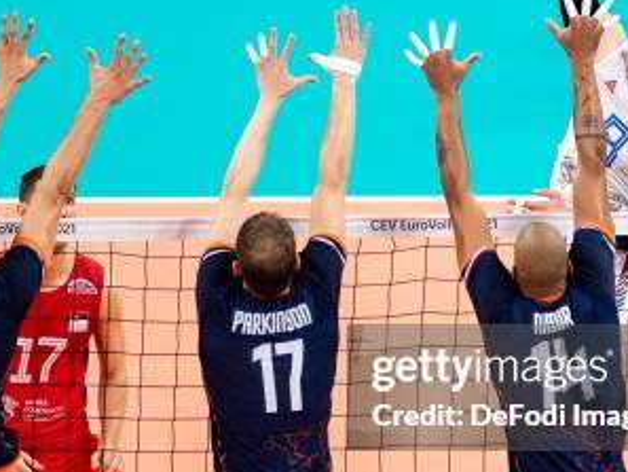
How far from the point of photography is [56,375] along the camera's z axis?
1760 cm

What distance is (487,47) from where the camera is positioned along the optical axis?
30.9m

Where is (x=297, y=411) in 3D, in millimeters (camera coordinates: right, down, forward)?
(-68, 701, 14845)

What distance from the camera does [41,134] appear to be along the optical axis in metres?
28.9

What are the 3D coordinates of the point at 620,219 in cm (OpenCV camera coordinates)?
(137, -8, 1661)

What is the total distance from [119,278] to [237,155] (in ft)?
27.1

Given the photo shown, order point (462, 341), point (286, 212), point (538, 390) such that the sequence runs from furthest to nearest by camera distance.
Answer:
point (286, 212), point (462, 341), point (538, 390)

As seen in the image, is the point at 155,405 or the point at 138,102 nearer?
the point at 155,405

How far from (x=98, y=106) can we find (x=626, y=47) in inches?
182

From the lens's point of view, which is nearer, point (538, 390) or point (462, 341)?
point (538, 390)

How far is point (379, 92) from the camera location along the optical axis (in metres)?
29.9

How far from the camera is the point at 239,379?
48.7ft

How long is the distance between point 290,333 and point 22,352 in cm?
289

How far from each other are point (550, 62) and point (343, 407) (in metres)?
8.84

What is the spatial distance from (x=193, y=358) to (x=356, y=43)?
7103 millimetres

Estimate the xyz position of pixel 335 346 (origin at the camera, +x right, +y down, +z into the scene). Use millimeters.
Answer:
(85, 442, 14935)

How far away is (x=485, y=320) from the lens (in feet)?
49.9

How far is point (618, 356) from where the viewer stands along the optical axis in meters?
15.1

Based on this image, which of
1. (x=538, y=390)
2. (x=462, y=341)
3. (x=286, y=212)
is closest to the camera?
(x=538, y=390)

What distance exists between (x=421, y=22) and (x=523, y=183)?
4.48 metres

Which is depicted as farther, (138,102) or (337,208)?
(138,102)

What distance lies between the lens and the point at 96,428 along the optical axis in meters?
21.9

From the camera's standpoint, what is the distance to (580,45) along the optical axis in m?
15.9
